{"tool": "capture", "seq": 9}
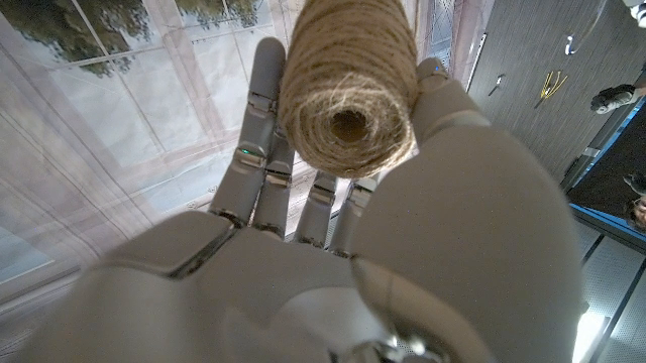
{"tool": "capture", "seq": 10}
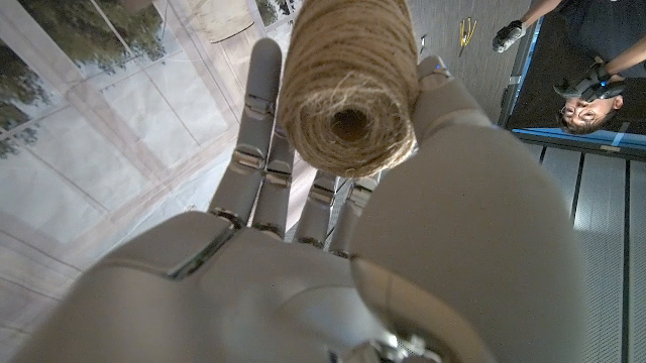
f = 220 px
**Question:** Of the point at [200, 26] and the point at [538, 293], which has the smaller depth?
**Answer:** the point at [538, 293]

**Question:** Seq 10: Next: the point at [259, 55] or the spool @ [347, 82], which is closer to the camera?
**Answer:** the spool @ [347, 82]

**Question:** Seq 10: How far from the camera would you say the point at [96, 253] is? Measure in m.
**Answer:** 0.422 m

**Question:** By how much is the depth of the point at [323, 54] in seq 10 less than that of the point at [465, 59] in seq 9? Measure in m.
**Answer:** 0.705 m

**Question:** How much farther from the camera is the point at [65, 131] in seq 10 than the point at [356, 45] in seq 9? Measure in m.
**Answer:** 0.268 m

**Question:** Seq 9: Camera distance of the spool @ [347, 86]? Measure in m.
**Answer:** 0.083 m

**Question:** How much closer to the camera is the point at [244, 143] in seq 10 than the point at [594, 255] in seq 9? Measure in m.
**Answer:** 1.271 m

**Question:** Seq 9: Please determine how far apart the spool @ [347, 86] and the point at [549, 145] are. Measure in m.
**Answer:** 2.149 m

